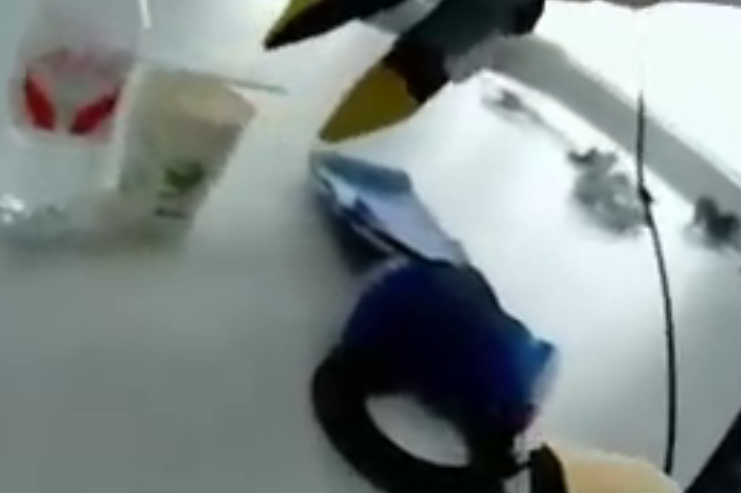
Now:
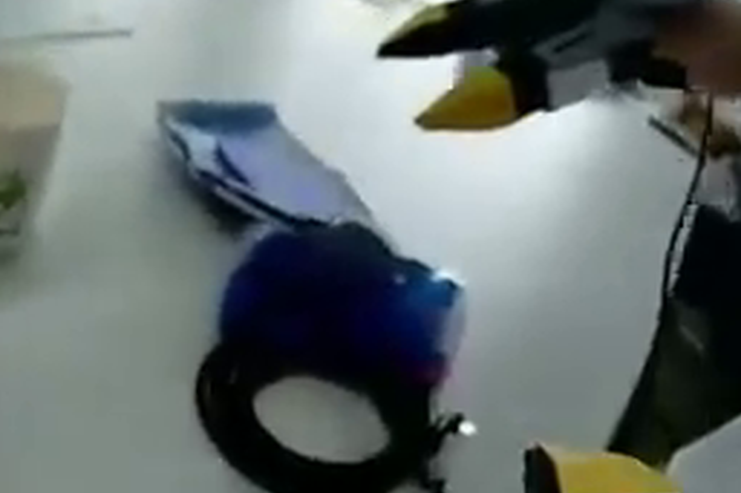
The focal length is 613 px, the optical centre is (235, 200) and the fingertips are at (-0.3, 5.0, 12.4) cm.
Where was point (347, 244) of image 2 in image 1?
[464, 287]
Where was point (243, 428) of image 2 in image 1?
[353, 421]
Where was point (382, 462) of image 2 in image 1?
[468, 475]
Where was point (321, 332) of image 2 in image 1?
[428, 359]
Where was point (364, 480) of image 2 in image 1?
[452, 488]
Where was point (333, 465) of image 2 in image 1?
[426, 466]
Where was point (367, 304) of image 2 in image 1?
[471, 343]
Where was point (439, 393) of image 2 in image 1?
[523, 436]
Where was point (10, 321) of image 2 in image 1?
[160, 288]
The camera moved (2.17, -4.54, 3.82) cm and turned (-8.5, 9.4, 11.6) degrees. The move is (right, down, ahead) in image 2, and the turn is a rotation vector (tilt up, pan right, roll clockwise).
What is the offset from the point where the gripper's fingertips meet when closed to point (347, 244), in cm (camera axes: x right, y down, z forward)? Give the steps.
In image 1: (464, 287)
Lens distortion: small
With the camera's turn undone = (464, 287) rotated by (8.5, -9.4, -11.6) degrees = (358, 159)
Parallax in y = 159 - 244 = -85 px
Pixels from centre = 159 - 200 = -41 px
Depth = (focal length * move down - pixels from centre * move ahead) / parallax = (613 * (-4.54) - (-41) * 3.82) / (-85) = (-2783.02 - (-156.62)) / (-85) = -2626.4 / (-85) = 30.9 cm
Right of the camera = (x - centre x) * depth / focal length = (347 - 235) * 30.9 / 613 = 5.6 cm
Down from the camera = (y - centre y) * depth / focal length = (244 - 200) * 30.9 / 613 = 2.2 cm
From the fingertips = (right, down, depth) - fingertips = (5.6, 2.2, 30.9) - (-0.3, 5.0, 12.4) = (5.9, -2.8, 18.5) cm
Would closing now pinch that exact spot? no
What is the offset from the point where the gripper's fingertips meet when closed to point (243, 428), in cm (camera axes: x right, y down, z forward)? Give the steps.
In image 1: (353, 421)
Lens distortion: large, but it has little effect on this depth
With the camera's turn undone = (353, 421) rotated by (8.5, -9.4, -11.6) degrees = (279, 303)
Parallax in y = 303 - 428 = -125 px
Pixels from centre = 303 - 200 = 103 px
Depth = (focal length * move down - pixels from centre * move ahead) / parallax = (613 * (-4.54) - 103 * 3.82) / (-125) = (-2783.02 - 393.46) / (-125) = -3176.48 / (-125) = 25.4 cm
Right of the camera ~ 0.4 cm
Down from the camera ~ 9.9 cm
From the fingertips = (right, down, depth) - fingertips = (0.4, 9.9, 25.4) - (-0.3, 5.0, 12.4) = (0.7, 4.9, 13.0) cm
Would closing now pinch that exact spot? no
